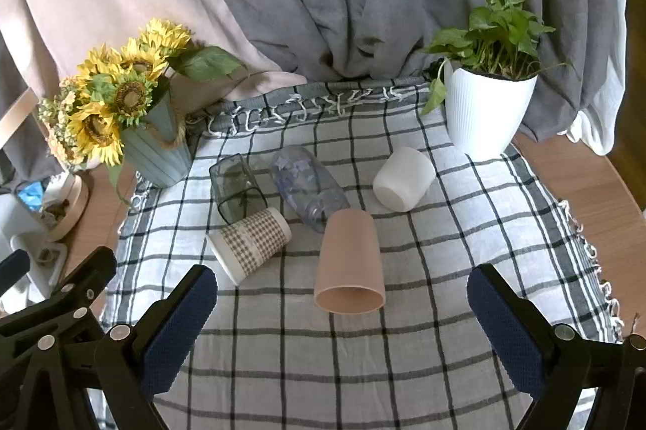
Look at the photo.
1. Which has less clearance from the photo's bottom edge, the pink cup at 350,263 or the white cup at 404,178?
the pink cup
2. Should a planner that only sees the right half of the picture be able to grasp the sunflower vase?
no
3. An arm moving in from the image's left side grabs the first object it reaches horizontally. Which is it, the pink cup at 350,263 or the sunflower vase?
the sunflower vase
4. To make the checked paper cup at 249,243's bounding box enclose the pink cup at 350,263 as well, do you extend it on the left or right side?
right
